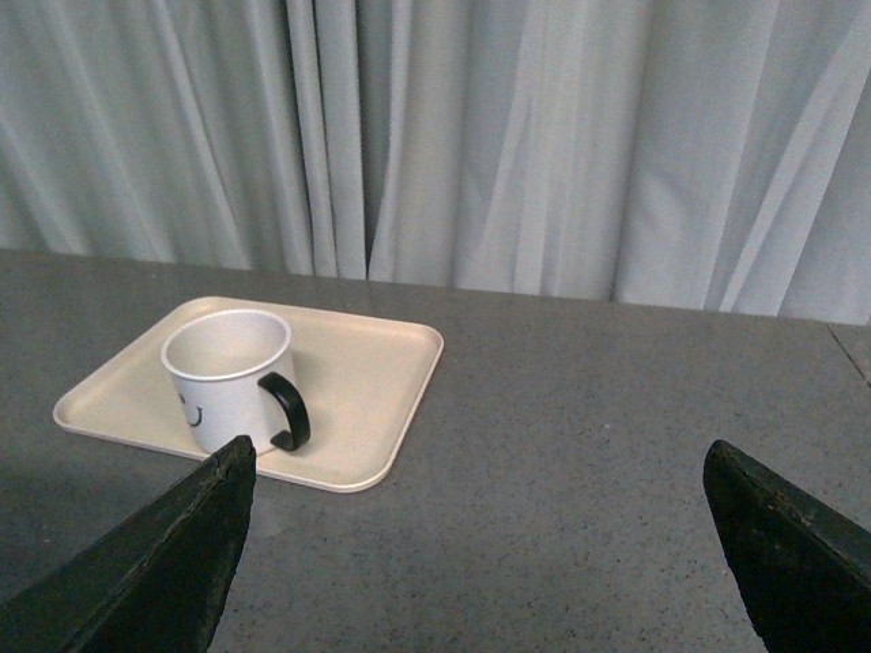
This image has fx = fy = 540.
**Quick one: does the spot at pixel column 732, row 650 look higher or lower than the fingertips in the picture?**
lower

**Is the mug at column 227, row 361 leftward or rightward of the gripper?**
left

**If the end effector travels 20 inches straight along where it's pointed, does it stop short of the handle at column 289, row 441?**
no

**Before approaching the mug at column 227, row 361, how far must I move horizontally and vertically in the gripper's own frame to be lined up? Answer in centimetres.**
18.6 centimetres left, then 18.2 centimetres down

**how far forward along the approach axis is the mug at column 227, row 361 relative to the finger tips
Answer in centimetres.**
31.1 centimetres

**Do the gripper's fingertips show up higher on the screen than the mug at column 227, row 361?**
no

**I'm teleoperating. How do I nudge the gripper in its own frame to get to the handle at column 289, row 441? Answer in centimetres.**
12.3 centimetres left, then 21.4 centimetres down, then 24.6 centimetres forward

